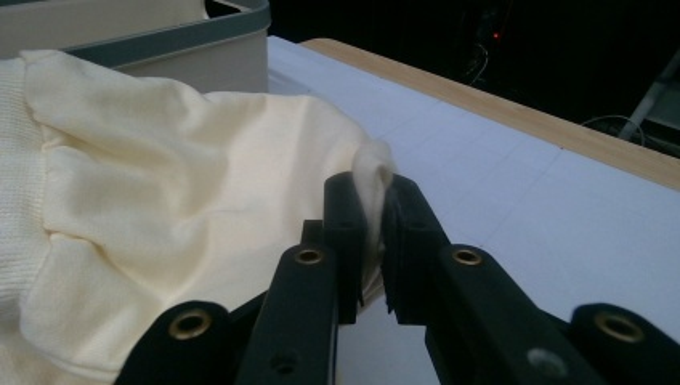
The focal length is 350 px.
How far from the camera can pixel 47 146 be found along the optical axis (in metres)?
0.133

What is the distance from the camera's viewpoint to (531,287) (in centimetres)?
19.1

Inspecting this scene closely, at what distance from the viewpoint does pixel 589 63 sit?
4.183ft

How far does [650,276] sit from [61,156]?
0.975ft

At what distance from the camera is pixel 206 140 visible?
16.5 centimetres

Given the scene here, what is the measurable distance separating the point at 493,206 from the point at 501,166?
52mm

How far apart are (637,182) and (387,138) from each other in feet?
0.641

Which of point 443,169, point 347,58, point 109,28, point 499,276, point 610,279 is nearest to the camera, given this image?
point 499,276

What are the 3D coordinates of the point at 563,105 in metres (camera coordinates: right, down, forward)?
(0.913, -0.355, 1.409)

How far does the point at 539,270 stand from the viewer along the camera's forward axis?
0.200 metres

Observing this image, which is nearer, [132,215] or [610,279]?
[132,215]

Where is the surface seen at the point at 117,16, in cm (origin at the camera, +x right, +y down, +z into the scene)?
(-23.2, -18.4, 36.2)

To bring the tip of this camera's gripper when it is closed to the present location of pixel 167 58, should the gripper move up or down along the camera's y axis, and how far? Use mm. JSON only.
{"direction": "up", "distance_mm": 100}

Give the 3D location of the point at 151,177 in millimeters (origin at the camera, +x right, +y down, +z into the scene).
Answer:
(-81, -6, 149)

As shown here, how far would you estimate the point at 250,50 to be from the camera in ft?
0.943

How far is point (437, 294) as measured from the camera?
0.069 m

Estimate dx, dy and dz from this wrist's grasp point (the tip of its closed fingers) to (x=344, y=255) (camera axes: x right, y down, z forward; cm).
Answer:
(-0.8, 0.7, -3.6)

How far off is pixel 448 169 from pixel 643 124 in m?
1.459

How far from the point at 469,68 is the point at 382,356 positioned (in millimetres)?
1785

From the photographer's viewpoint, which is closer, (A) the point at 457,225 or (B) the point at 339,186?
(B) the point at 339,186

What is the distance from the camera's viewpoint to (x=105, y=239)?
123mm

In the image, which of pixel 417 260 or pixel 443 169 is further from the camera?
pixel 443 169

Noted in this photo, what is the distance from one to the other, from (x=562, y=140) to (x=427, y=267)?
33.9cm

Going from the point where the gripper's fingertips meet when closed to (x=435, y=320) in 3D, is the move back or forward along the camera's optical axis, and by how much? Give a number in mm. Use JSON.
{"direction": "back", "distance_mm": 40}

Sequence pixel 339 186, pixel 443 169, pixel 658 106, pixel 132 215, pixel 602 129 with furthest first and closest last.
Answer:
pixel 602 129 → pixel 658 106 → pixel 443 169 → pixel 132 215 → pixel 339 186

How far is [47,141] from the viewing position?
0.134m

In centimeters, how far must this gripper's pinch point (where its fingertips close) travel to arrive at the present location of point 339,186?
2.1
